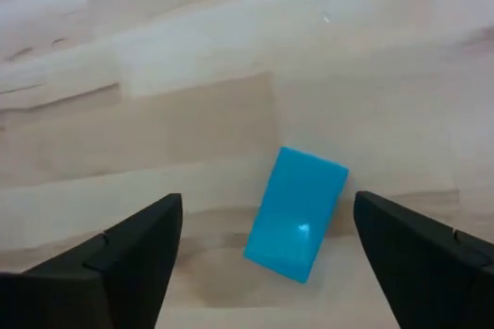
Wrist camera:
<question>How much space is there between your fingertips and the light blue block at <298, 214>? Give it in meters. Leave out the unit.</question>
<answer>0.055</answer>
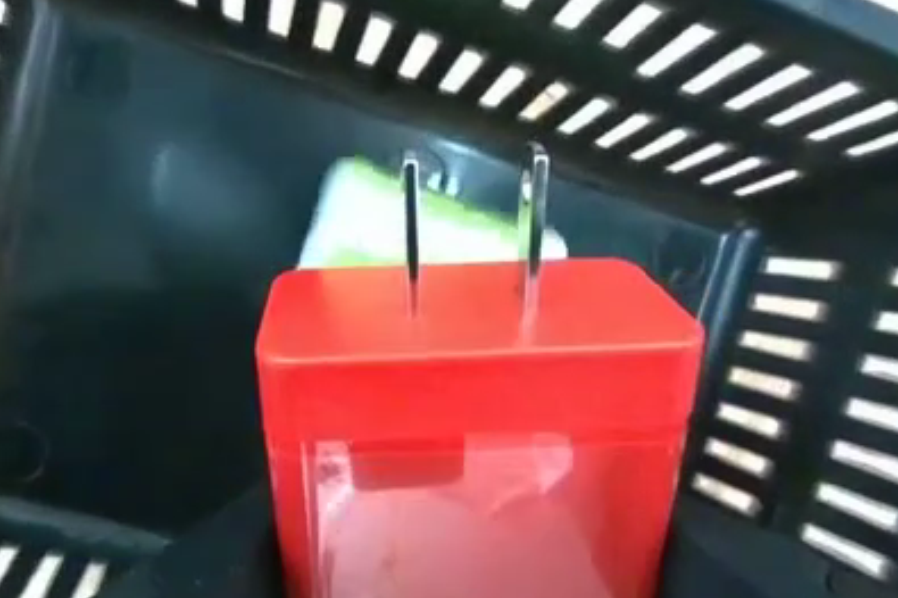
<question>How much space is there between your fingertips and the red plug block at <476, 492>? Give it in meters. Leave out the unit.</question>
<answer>0.033</answer>
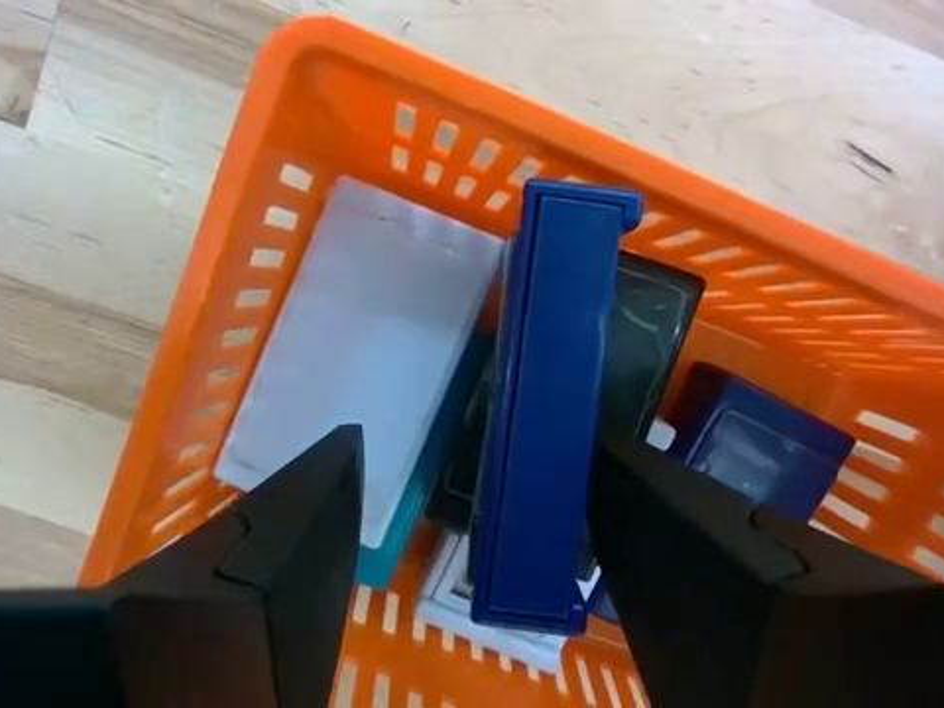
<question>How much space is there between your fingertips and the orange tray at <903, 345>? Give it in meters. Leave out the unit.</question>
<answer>0.084</answer>
